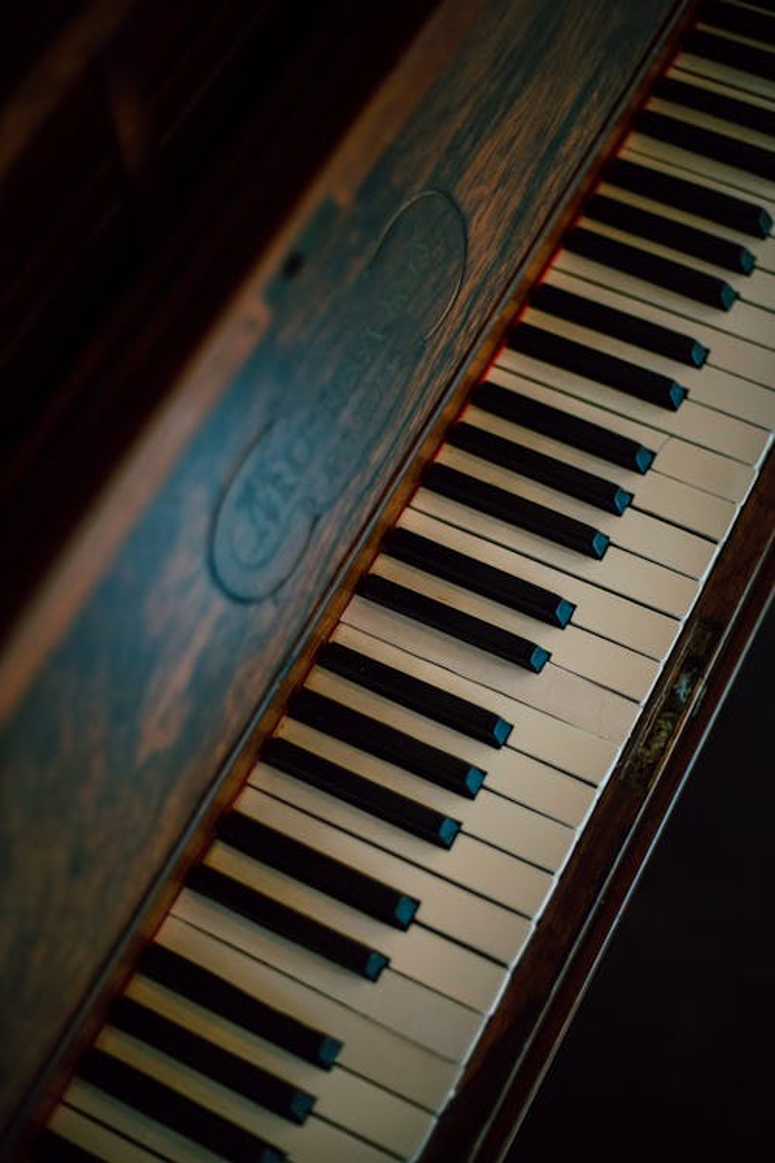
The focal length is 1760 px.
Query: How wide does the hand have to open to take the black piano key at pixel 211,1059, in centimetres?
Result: 1.3 cm
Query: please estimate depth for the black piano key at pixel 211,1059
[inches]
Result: 29.7 in
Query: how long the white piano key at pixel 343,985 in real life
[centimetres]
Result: 14.2 cm
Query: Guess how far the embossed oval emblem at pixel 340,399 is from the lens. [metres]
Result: 0.740 m
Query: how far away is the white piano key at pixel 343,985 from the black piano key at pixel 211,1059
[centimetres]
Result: 6.4 cm
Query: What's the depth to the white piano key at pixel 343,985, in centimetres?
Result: 76.6 cm
